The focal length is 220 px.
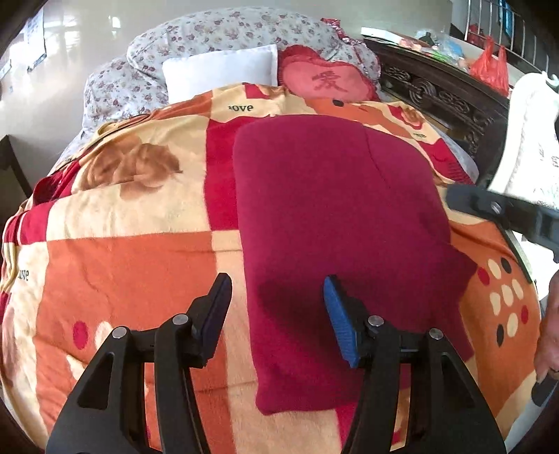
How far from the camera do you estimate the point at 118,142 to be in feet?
0.89

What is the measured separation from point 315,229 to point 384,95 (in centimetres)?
102.9

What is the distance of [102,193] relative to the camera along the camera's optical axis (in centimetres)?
20.5

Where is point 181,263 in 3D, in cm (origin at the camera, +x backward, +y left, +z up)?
(-18.5, 8.8, -3.2)

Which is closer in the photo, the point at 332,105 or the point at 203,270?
the point at 203,270

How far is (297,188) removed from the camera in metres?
0.16

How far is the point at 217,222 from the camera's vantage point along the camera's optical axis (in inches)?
7.87

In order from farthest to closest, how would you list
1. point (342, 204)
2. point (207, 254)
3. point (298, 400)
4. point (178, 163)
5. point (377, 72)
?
point (377, 72), point (178, 163), point (207, 254), point (342, 204), point (298, 400)

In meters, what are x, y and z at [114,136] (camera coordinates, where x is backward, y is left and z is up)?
(-0.271, 0.280, 0.160)

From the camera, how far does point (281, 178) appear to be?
16.1 centimetres

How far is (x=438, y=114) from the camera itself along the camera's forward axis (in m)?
0.73

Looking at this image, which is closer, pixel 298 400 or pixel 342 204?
pixel 298 400

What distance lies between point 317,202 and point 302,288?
6.3cm

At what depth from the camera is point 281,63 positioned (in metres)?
0.63

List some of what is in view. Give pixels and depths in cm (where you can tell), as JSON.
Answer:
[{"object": "heart-shaped red cushion", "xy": [328, 81], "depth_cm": 62.7}, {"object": "white pillow", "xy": [219, 70], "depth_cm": 54.2}, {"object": "floral quilt", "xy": [217, 35]}, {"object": "carved dark headboard", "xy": [444, 94]}, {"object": "dark red garment", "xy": [342, 223], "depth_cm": 14.7}]

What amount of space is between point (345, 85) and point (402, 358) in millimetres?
830

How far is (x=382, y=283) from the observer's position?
0.428 ft

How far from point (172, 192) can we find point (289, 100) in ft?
1.13
